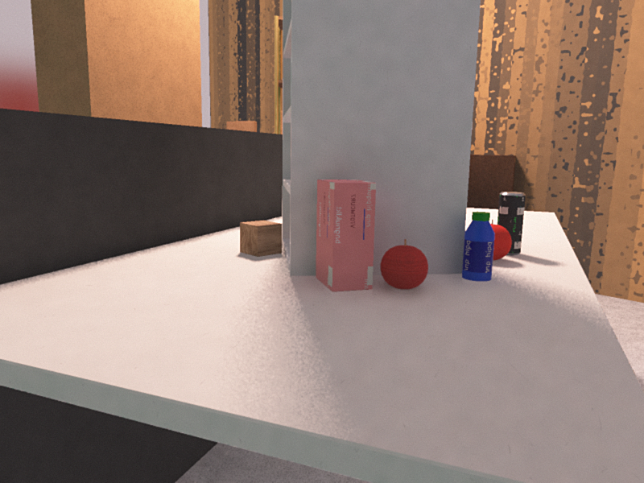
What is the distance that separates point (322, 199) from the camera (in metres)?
0.811

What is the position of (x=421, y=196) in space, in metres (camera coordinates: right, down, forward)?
(0.173, -0.078, 0.877)

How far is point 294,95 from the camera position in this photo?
0.822m

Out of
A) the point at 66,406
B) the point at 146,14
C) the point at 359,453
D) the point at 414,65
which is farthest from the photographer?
the point at 146,14

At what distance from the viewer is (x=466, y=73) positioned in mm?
849

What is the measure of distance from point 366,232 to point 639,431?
0.453 meters

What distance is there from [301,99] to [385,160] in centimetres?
17.3

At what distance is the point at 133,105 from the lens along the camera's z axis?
74.49 inches

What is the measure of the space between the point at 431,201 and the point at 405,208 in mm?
49

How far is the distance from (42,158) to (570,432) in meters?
0.867

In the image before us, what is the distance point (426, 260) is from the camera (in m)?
0.785

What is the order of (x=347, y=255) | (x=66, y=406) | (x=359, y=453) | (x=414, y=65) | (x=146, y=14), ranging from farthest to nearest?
(x=146, y=14) > (x=66, y=406) > (x=414, y=65) > (x=347, y=255) > (x=359, y=453)

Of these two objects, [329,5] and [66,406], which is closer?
[329,5]

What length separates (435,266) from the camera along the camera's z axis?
2.959 ft

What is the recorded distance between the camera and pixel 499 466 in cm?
34.8

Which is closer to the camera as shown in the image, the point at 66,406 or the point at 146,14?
the point at 66,406

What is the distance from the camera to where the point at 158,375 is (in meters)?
0.479

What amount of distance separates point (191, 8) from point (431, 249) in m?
1.792

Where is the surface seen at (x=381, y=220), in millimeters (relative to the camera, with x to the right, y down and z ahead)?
(103, -37, 875)

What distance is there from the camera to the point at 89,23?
1679mm

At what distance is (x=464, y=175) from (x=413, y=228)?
12.6 centimetres

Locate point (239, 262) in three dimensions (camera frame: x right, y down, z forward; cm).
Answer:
(-16.0, 4.0, 97.9)
